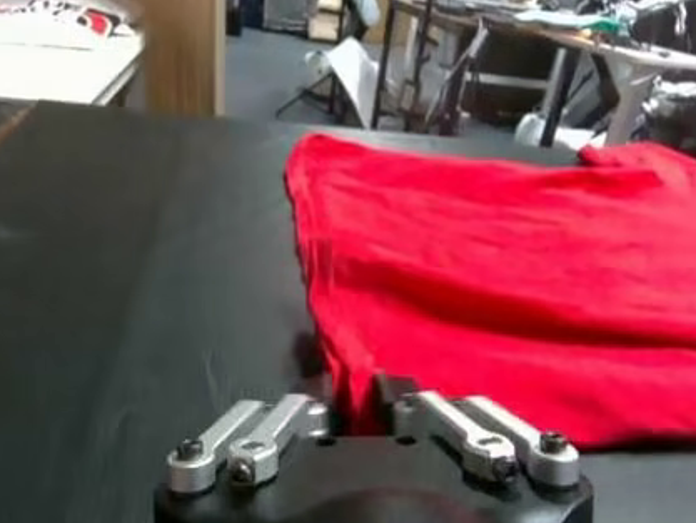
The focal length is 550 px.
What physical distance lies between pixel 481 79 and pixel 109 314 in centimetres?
395.6

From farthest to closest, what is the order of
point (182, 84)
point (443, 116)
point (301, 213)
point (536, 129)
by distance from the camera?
point (536, 129), point (443, 116), point (182, 84), point (301, 213)

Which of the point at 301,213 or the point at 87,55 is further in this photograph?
the point at 87,55

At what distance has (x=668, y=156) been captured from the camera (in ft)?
1.949

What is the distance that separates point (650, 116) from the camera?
202.0 cm

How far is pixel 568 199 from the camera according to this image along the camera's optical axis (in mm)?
457

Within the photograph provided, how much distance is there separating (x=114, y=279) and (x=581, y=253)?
0.300 meters

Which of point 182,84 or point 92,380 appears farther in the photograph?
point 182,84

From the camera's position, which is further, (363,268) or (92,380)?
(363,268)

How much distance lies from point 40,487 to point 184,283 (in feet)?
0.428

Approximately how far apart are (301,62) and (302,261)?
466.6 centimetres

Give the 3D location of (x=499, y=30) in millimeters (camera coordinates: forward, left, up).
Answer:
(2059, -570, 865)

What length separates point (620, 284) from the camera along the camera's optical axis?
34.6 cm

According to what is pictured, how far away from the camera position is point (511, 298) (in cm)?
29.2

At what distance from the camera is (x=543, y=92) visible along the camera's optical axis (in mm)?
3859

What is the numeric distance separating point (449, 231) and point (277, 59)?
4653mm

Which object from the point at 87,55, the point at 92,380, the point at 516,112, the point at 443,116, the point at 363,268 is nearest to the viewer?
the point at 92,380

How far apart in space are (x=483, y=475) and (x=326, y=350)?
0.114 metres

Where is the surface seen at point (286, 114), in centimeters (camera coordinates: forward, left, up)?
(331.6, 37.7, 89.3)

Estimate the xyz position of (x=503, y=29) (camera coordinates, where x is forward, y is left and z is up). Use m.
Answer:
(2.022, -0.573, 0.856)

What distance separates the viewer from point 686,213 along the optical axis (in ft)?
1.551

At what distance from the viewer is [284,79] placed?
4118 mm

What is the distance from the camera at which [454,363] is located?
0.271 metres
